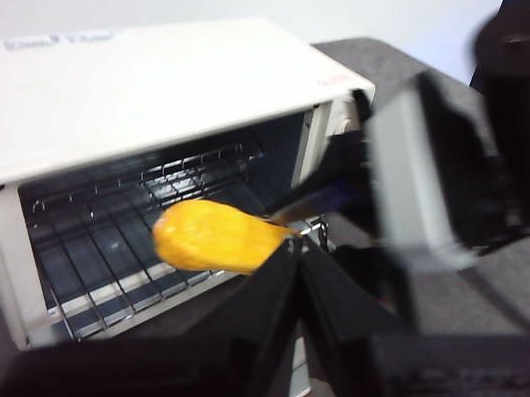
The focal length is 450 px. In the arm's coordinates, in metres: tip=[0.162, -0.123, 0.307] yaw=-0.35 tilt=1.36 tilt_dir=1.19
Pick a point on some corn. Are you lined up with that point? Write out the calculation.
Corn: at (212, 235)
Spot straight below the gripper: below the picture
Gap right in the picture ≈ -0.031 m
Gap up in the picture ≈ 0.064 m
Picture right, in the arm's axes = (cos(yaw), sin(yaw)) = (cos(-0.35), sin(-0.35)) = (0.939, -0.343)
Picture up, in the arm's axes = (-sin(yaw), cos(yaw)) = (0.343, 0.939)
Move = gap right × picture right + gap up × picture up = -0.031 × (0.939, -0.343) + 0.064 × (0.343, 0.939) = (-0.007, 0.071) m
Goal = tip + move = (0.162, -0.123) + (-0.007, 0.071) = (0.155, -0.052) m
Length of the move = √((-0.007)² + 0.071²) = 0.071 m
Lined up (within 0.02 m)? 0.071 ≥ 0.02, so no
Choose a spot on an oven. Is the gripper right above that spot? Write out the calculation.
Oven: at (152, 79)
Spot straight below the gripper: below the picture
Gap right in the picture ≈ -0.115 m
Gap up in the picture ≈ 0.281 m
Picture right, in the arm's axes = (cos(yaw), sin(yaw)) = (cos(-0.35), sin(-0.35)) = (0.939, -0.343)
Picture up, in the arm's axes = (-sin(yaw), cos(yaw)) = (0.343, 0.939)
Move = gap right × picture right + gap up × picture up = -0.115 × (0.939, -0.343) + 0.281 × (0.343, 0.939) = (-0.012, 0.303) m
Goal = tip + move = (0.162, -0.123) + (-0.012, 0.303) = (0.150, 0.180) m
Length of the move = √((-0.012)² + 0.303²) = 0.303 m
Lined up (within 0.02 m)? 0.303 ≥ 0.02, so no
